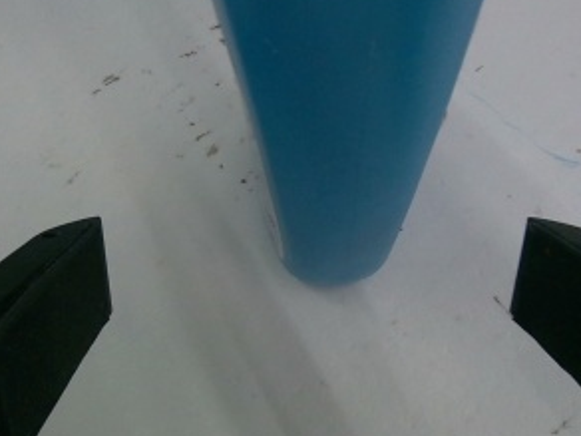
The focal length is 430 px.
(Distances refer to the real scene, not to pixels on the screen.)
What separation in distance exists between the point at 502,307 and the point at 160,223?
143 mm

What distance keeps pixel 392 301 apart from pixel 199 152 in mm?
109

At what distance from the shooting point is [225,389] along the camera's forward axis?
0.161 meters

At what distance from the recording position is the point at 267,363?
16.4cm

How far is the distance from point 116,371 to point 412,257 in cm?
12.5

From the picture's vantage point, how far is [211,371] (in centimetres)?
16.4

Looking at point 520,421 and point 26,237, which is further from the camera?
point 26,237

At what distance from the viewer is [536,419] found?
15.3 centimetres

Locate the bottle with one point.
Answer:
(347, 120)

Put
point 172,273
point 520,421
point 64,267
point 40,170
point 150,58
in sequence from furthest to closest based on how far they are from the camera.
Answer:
point 150,58 > point 40,170 > point 172,273 > point 520,421 > point 64,267

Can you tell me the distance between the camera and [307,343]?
6.54 inches

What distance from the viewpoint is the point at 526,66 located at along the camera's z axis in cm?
21.0

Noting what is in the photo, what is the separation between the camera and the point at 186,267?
18.0cm

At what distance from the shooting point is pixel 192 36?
0.231 metres

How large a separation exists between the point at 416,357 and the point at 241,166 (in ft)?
0.354

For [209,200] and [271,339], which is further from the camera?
[209,200]

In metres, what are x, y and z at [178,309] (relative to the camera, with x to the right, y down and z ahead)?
(-0.046, 0.037, 0.174)

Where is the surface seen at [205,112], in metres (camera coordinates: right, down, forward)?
(-0.042, -0.052, 0.211)
